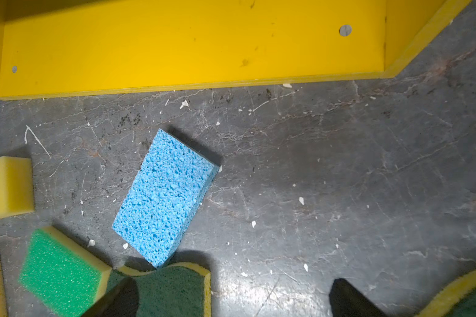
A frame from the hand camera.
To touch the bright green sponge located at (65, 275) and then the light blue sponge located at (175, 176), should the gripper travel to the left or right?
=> Right.
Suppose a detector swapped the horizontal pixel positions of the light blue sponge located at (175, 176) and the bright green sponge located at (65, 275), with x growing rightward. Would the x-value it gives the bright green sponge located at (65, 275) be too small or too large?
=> Too large.
